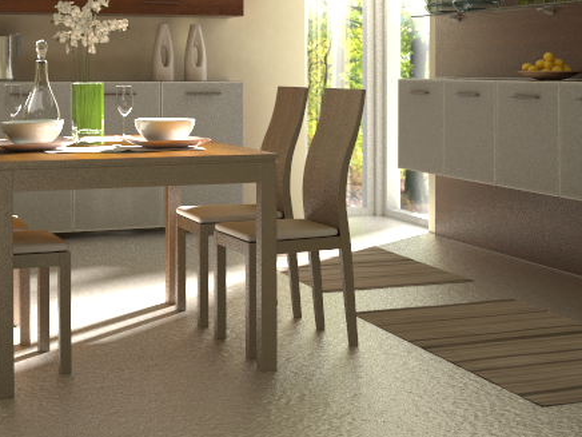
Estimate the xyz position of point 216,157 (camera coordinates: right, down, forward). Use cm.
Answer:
(-26, -22, 421)

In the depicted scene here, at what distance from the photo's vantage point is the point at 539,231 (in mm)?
6616

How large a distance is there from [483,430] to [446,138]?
3.43m

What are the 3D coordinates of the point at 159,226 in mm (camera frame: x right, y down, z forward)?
(-870, 48, 7932)

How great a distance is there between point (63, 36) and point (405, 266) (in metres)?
2.54

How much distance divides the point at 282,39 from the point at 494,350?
4283 mm

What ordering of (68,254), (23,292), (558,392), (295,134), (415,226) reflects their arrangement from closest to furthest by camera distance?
(558,392)
(68,254)
(23,292)
(295,134)
(415,226)

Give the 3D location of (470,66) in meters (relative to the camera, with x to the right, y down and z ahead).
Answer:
(1.11, -0.94, 7.25)

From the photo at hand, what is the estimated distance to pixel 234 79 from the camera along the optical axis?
8.35 m

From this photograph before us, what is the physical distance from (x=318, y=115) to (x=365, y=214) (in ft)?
2.74

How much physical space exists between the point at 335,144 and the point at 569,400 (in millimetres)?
1407

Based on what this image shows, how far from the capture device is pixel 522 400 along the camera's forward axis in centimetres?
397

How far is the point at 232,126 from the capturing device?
803 centimetres

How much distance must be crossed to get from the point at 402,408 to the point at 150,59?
4.75m

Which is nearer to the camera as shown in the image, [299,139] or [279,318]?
[279,318]

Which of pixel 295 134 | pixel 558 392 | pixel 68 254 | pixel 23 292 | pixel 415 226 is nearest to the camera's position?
pixel 558 392

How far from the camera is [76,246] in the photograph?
744 cm

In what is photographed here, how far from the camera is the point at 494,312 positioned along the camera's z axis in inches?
212

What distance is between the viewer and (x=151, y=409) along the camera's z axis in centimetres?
391

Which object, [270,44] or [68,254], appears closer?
[68,254]

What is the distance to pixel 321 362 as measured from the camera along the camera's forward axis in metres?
4.49

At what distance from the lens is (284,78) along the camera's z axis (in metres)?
8.48

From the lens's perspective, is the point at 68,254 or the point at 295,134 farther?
the point at 295,134
